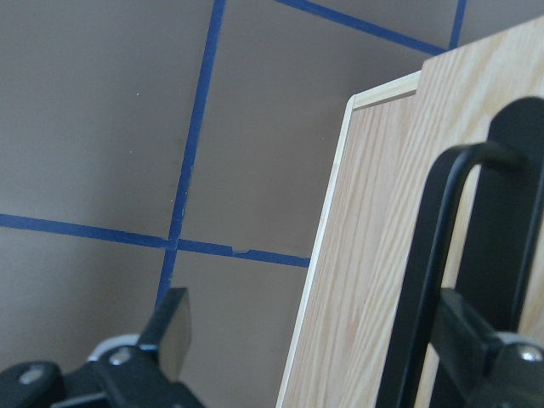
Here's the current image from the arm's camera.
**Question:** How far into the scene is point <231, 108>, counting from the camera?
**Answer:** approximately 0.353 m

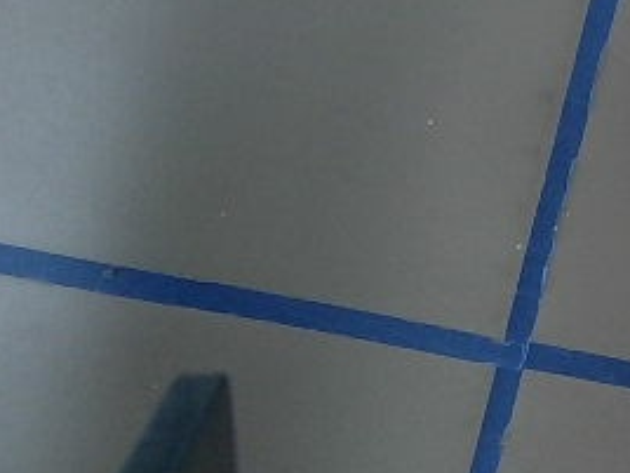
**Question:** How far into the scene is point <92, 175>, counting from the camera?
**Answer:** approximately 0.367 m

